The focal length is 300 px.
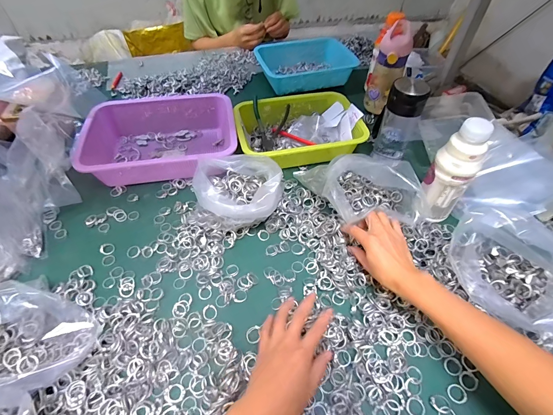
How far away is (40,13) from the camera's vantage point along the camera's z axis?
1.46 meters

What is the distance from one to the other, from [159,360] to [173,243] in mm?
187

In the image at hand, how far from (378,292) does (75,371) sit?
423 mm

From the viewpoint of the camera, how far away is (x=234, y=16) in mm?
1040

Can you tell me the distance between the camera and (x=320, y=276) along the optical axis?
18.70 inches

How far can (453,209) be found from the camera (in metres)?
0.57

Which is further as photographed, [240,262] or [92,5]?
[92,5]

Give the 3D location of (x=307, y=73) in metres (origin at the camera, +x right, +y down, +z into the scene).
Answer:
(0.084, -0.369, 0.820)

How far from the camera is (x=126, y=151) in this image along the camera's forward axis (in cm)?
66.2

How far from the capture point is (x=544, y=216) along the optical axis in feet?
1.82

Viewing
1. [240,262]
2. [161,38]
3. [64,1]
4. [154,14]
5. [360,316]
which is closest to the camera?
[360,316]

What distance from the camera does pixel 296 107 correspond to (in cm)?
79.3

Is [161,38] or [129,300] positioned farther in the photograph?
[161,38]

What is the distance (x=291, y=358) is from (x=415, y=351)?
0.20 m

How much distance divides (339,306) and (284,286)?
0.09 meters

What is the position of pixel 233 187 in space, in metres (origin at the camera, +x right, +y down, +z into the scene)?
(-0.077, -0.035, 0.525)

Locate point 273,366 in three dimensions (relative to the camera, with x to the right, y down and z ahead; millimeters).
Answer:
(-3, 171, 321)

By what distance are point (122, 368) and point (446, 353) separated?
1.424 ft

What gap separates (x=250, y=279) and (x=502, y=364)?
0.33 metres

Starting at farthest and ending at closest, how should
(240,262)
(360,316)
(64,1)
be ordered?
(64,1)
(240,262)
(360,316)

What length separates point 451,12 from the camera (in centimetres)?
209.3

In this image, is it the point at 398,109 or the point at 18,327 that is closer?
the point at 18,327

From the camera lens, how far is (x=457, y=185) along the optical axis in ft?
1.56
